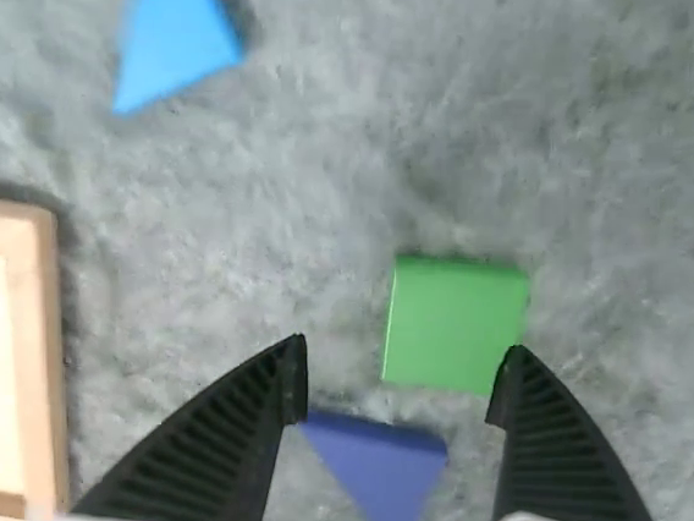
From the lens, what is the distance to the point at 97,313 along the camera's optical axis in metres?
0.16

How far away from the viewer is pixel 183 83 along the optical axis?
0.414 feet

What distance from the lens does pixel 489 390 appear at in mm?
160

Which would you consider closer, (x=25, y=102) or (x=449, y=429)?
(x=25, y=102)

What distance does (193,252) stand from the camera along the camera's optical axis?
154mm

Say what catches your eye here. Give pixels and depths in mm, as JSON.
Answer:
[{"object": "dark blue triangle", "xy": [376, 467], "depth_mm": 177}, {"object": "light blue triangle", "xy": [175, 36], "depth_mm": 121}, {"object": "green square", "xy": [455, 322], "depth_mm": 152}]

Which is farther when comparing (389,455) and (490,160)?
(389,455)

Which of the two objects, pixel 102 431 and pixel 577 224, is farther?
pixel 102 431

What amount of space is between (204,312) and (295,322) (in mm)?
27

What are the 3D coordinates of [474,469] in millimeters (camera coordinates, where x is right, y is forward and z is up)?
(42, 186, -69)

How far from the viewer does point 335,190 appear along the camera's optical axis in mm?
145

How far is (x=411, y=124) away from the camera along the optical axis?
13.8 centimetres

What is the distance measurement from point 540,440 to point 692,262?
0.292 ft

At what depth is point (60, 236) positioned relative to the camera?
152 mm

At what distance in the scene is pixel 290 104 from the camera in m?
0.14

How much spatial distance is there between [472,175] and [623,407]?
9.0 centimetres

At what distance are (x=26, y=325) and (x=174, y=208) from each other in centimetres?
5.4

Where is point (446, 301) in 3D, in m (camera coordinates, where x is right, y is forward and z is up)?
(0.027, 0.150, -0.011)
